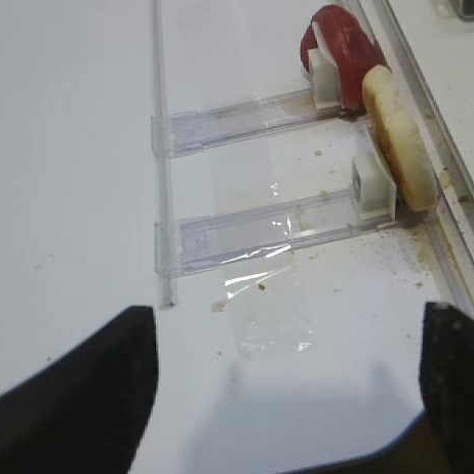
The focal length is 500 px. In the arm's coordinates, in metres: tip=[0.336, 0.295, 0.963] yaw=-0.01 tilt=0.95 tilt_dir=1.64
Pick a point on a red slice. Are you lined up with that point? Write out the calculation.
Red slice: at (356, 55)
Spot straight below the gripper: (320, 448)
Error right in the picture ~ 0.037 m
Error up in the picture ~ 0.228 m
Picture right, in the arm's axes = (cos(yaw), sin(yaw)) = (cos(-0.01), sin(-0.01)) = (1.000, -0.010)
Picture up, in the arm's axes = (-sin(yaw), cos(yaw)) = (0.010, 1.000)
Move = error right * picture right + error up * picture up = 0.037 * (1.000, -0.010) + 0.228 * (0.010, 1.000) = (0.039, 0.228) m
New position = tip + move = (0.336, 0.295) + (0.039, 0.228) = (0.375, 0.523) m
Length of the move = sqrt(0.039**2 + 0.228**2) = 0.231 m
Lined up (within 0.02 m)? 0.231 >= 0.02, so no
